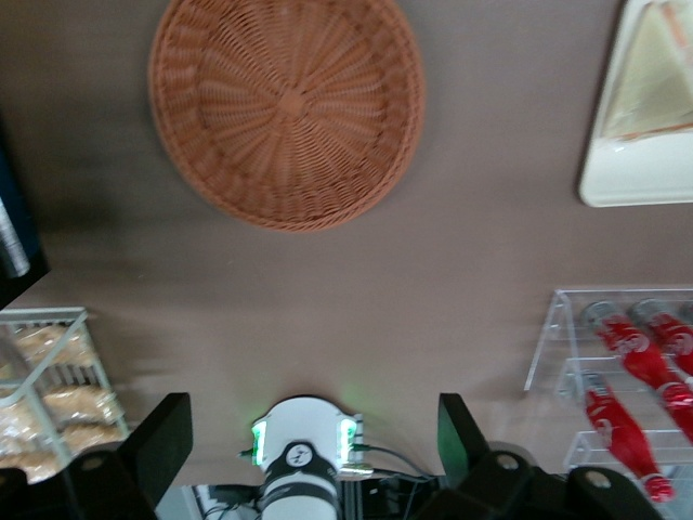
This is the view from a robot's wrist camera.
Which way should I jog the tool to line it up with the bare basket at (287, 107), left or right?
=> Left, I think.
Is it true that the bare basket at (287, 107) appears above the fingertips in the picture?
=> Yes.
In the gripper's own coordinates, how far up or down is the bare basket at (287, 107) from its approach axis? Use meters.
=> Move 0.181 m up.
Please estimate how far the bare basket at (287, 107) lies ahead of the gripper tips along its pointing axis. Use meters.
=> Close to 0.368 m.
